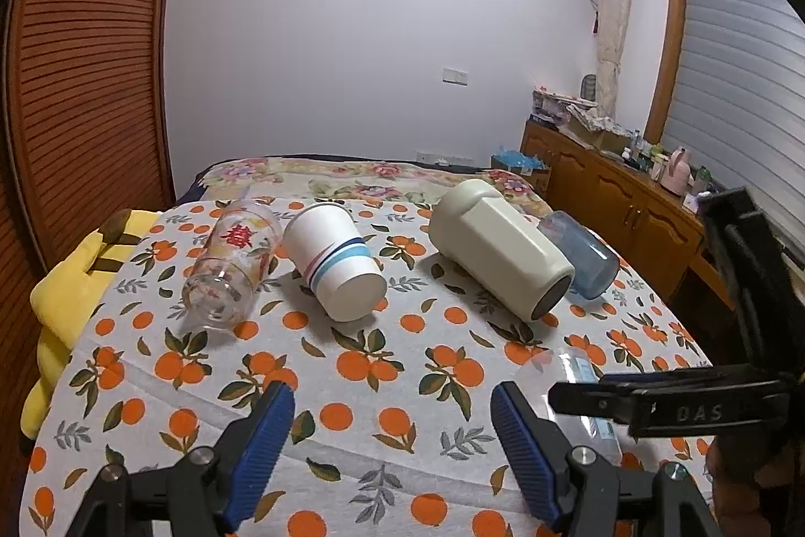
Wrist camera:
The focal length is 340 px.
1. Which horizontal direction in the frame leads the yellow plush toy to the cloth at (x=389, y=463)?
right
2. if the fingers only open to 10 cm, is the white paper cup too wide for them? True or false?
false
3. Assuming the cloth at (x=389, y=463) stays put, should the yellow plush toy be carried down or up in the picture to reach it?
down
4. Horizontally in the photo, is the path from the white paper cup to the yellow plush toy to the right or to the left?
left
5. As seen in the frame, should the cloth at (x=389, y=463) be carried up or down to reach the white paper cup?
up
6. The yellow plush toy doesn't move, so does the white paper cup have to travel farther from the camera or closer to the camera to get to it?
farther
